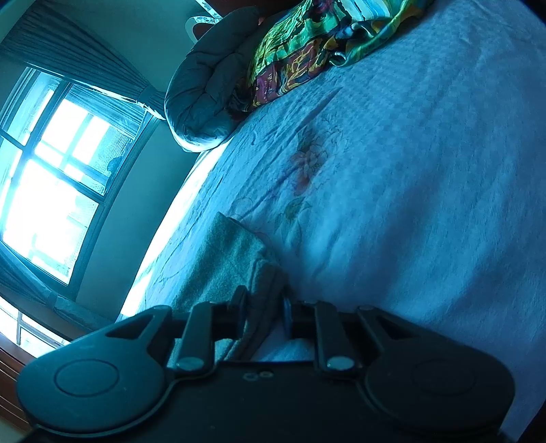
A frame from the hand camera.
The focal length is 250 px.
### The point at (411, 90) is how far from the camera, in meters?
It's roughly 0.129 meters from the lens.

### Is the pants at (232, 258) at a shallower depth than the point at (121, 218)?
yes

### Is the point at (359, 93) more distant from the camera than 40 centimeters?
no

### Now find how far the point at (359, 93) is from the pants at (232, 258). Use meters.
0.182 meters

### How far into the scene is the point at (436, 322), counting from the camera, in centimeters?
Estimated at 7.0 centimeters.

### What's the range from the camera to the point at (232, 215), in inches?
Approximately 11.2 inches.

